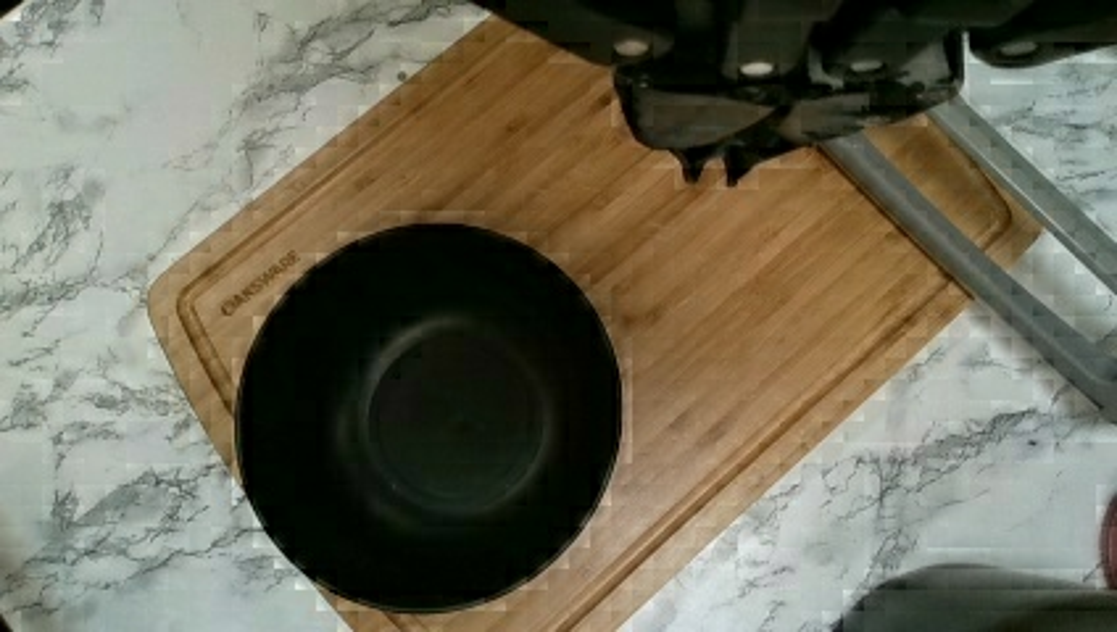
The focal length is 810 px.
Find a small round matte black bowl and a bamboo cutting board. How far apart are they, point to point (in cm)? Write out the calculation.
Small round matte black bowl: at (428, 401), depth ≈ 42.0 cm
Bamboo cutting board: at (770, 298), depth ≈ 42.7 cm
Gap across the image ≈ 18.6 cm
Depth gap = 42.7 - 42.0 = 0.7 cm
Total distance = √(gap across the image² + depth gap²) = √(18.6² + 0.7²) = 18.6 cm
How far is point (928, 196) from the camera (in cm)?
43.4
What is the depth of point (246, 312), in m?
0.435
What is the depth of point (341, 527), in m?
0.376
